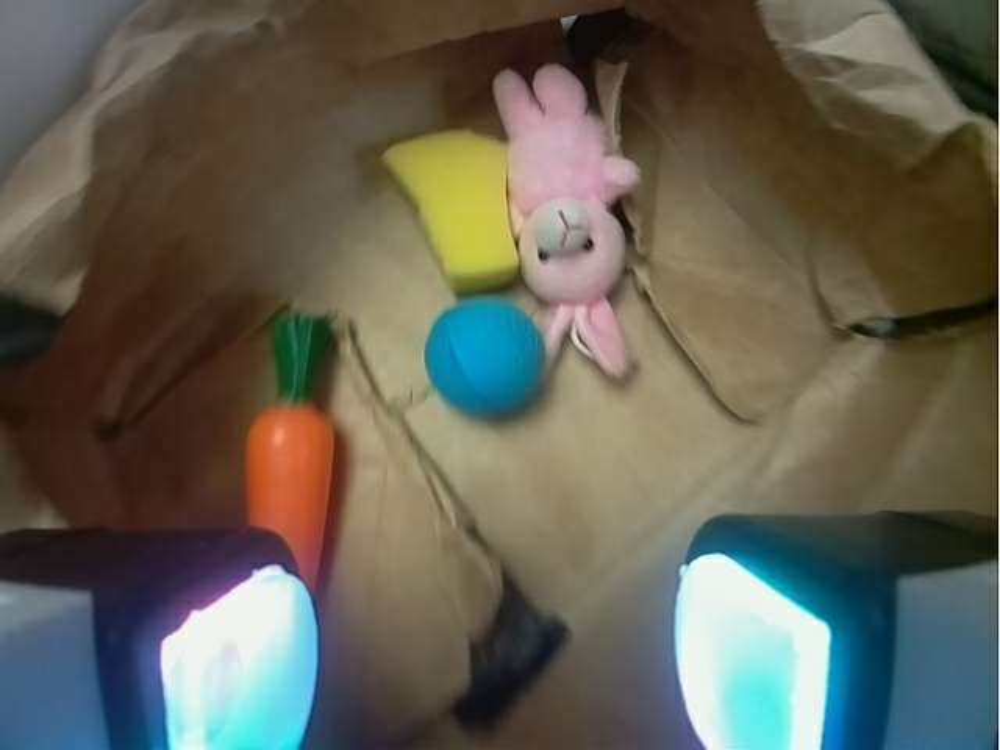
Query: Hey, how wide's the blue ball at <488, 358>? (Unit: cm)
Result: About 3.9 centimetres
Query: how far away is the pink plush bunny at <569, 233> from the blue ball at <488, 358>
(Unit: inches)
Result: About 1.9 inches
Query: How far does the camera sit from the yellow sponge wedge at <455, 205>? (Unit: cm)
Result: About 17.9 centimetres
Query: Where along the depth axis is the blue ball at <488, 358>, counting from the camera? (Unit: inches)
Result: About 6.4 inches
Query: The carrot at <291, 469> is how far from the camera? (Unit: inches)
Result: About 6.8 inches
